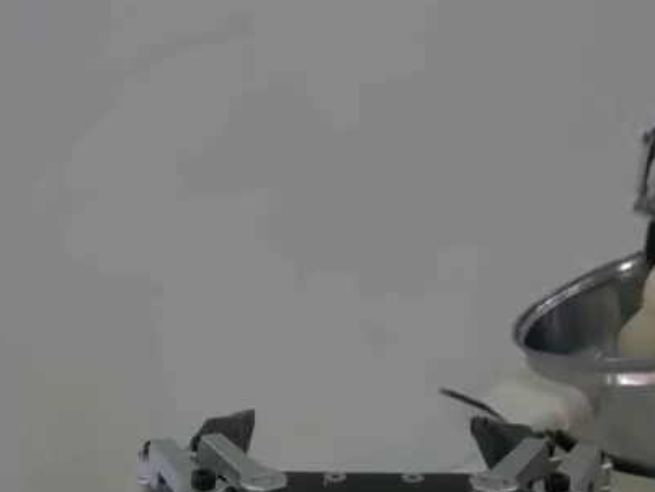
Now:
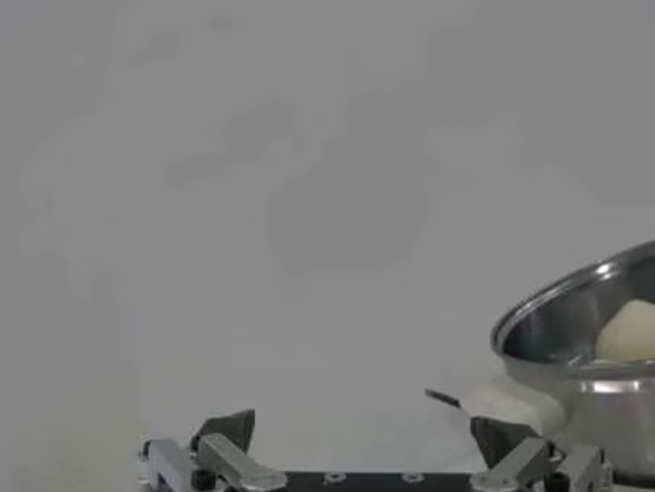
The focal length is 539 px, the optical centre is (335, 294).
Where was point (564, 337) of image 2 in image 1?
[584, 334]
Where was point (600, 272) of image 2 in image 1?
[622, 269]
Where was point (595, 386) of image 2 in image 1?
[620, 379]
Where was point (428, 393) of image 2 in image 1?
[442, 391]
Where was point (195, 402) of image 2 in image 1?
[212, 396]
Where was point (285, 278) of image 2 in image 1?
[303, 274]
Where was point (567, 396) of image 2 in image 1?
[593, 388]
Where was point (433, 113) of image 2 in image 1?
[452, 112]
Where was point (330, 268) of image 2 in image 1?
[348, 265]
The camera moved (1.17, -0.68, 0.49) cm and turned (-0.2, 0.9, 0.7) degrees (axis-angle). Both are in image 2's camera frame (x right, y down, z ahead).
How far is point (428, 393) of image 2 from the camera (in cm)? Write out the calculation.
Match in image 1: (442, 391)
Lens distortion: small
Without the rotation = (442, 391) rotated by (0.2, -0.9, -0.7) degrees = (434, 388)
Disparity in x = 434 - 428 = 6 px, too small to triangulate
Depth: about 71.6 cm
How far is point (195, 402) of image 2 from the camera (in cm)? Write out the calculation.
Match in image 1: (212, 396)
Lens distortion: small
Without the rotation = (212, 396) rotated by (0.2, -0.9, -0.7) degrees = (204, 396)
Disparity in x = 204 - 195 = 9 px, too small to triangulate
Depth: about 69.8 cm
